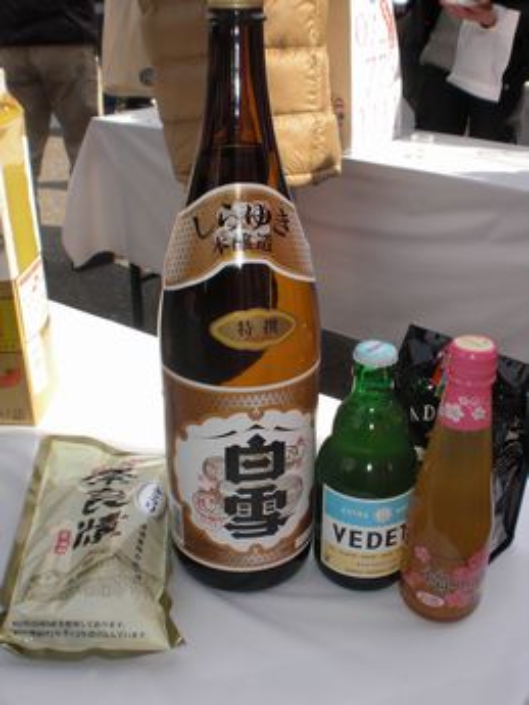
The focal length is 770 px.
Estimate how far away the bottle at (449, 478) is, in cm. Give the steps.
Edge pixels: (481, 336), (434, 620)
Physical size ≈ 18.8 cm
Size in pixels = √((481 - 434)² + (620 - 336)²) = 288 px
Distance from the camera = focal length × physical size / size in pixels = 770 × 18.8 / 288 = 50.3 cm
